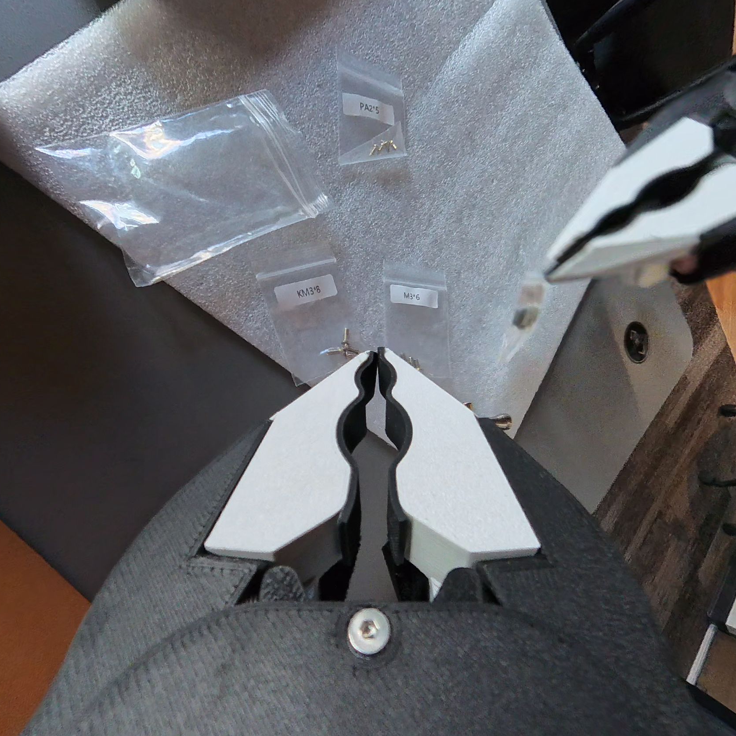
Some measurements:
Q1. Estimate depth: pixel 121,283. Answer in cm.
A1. approx. 14.9 cm

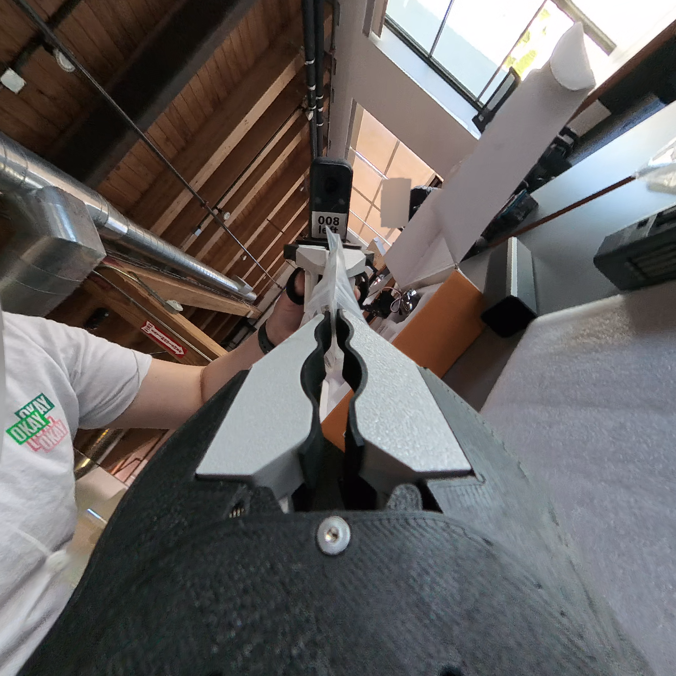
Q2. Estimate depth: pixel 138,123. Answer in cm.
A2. approx. 231.6 cm

